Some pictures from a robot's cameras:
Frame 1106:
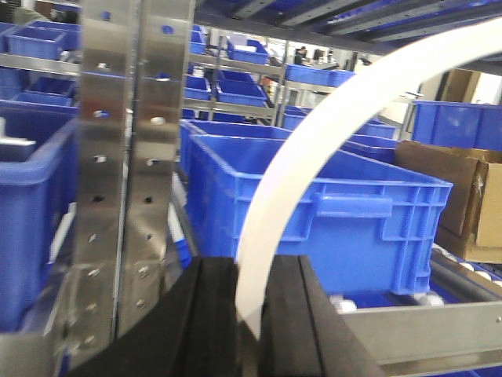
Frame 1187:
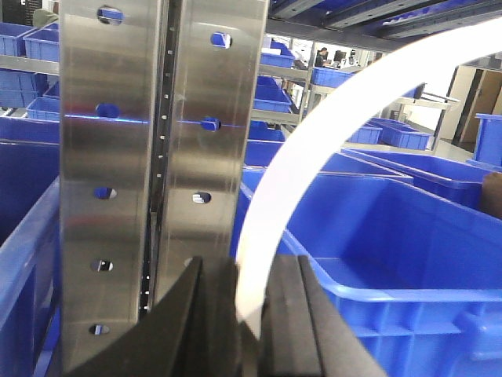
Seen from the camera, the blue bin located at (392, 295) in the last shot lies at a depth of 26.9 cm.
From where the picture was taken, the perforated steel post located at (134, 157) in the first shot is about 45.7 cm away.
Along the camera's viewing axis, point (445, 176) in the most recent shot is 110.3 cm out.
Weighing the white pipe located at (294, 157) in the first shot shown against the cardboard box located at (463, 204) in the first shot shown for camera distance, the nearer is the white pipe.
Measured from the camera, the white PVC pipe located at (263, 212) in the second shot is 10.5 cm away.
